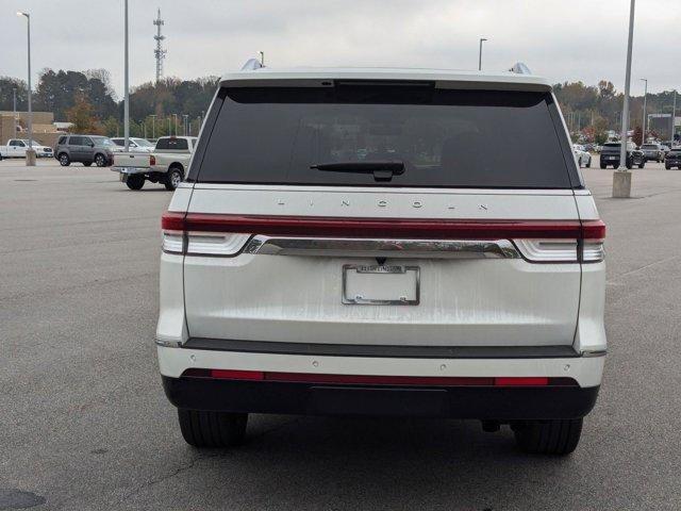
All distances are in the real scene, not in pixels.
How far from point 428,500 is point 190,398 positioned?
1.16 metres

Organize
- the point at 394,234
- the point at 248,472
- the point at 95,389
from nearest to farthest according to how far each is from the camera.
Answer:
the point at 394,234, the point at 248,472, the point at 95,389

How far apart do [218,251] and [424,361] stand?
0.95 m

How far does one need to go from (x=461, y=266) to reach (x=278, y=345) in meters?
0.82

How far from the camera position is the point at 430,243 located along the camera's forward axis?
12.1ft

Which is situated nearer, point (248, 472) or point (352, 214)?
point (352, 214)

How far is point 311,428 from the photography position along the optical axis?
204 inches

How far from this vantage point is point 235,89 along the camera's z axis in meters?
4.09

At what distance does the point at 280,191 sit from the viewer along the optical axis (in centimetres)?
376

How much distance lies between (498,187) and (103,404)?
302 centimetres

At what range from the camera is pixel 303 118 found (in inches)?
157

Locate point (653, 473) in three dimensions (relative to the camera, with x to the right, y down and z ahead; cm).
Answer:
(154, 107, 448)

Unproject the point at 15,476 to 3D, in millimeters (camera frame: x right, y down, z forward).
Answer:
(-1549, 1052, 4355)

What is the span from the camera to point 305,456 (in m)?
4.68

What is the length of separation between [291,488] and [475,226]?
1.51m

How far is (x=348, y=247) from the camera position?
3.69 metres

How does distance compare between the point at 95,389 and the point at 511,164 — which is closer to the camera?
the point at 511,164

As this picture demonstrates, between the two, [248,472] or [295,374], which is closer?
[295,374]

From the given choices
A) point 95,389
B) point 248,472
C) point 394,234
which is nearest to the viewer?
point 394,234

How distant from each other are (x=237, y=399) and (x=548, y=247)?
142cm

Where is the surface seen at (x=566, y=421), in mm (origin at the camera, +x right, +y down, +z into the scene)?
(1122, 821, 4535)

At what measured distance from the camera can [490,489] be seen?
4.23 metres

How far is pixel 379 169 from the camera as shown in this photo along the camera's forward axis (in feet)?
12.5
